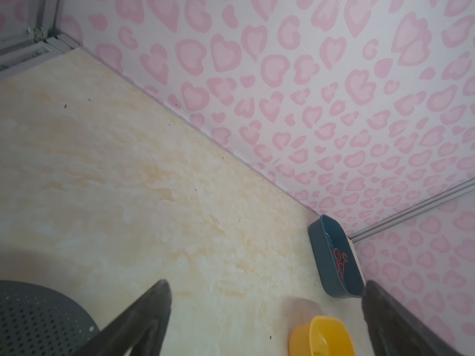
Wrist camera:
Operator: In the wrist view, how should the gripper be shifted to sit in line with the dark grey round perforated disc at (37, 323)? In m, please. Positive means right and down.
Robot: [-0.191, +0.091]
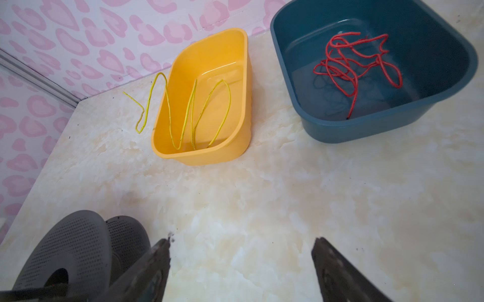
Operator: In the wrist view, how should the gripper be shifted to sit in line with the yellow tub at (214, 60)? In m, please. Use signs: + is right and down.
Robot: [-0.053, -0.089]
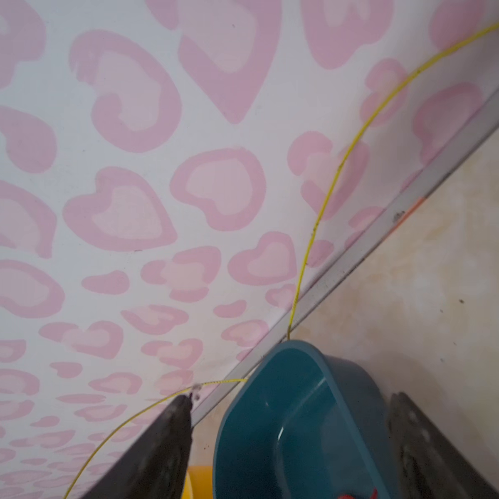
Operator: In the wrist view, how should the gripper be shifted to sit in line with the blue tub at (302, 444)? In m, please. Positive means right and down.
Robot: [+0.015, +0.170]
